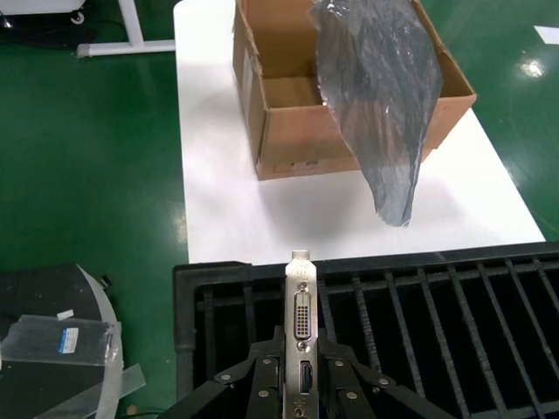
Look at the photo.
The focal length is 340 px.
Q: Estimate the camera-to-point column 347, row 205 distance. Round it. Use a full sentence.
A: Point column 347, row 205 lies at roughly 56 centimeters from the camera.
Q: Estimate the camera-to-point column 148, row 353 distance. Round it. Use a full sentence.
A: Point column 148, row 353 lies at roughly 106 centimeters from the camera.
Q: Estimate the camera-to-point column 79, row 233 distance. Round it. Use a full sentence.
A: Point column 79, row 233 lies at roughly 122 centimeters from the camera.
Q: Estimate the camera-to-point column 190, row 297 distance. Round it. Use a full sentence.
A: Point column 190, row 297 lies at roughly 30 centimeters from the camera.
